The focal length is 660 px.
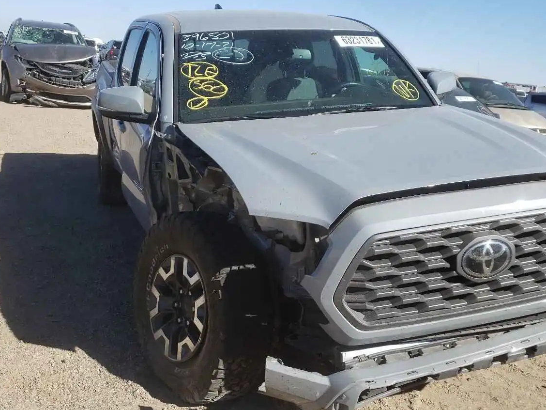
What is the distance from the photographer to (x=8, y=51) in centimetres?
1490

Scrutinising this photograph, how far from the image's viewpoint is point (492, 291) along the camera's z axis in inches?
107

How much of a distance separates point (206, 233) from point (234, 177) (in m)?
0.32

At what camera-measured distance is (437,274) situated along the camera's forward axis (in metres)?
2.62

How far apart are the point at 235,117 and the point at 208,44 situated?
67 centimetres

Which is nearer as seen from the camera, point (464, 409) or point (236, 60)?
point (464, 409)

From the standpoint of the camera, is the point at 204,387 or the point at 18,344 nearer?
the point at 204,387

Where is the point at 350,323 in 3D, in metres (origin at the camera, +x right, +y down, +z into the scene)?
(0.31, 0.47, 2.59)

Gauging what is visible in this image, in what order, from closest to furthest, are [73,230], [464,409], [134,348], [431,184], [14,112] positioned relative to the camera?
[431,184]
[464,409]
[134,348]
[73,230]
[14,112]

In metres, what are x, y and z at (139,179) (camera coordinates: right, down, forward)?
(-0.91, -0.18, 4.55)

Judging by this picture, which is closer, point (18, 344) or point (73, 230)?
point (18, 344)

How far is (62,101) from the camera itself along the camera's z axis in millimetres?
14980

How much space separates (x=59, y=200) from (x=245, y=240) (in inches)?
181

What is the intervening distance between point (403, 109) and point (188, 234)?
177 centimetres

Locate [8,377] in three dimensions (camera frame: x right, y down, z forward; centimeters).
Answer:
(-141, 92, 360)

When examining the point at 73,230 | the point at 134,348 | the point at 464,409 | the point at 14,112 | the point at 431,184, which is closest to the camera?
the point at 431,184

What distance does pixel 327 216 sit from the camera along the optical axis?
259 centimetres

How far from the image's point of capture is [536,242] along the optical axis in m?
2.73

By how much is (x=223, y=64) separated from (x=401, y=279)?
6.91 feet

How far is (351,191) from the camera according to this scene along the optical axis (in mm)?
2643

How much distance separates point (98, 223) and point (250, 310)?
151 inches

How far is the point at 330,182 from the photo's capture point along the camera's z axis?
108 inches

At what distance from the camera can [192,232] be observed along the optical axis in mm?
3107
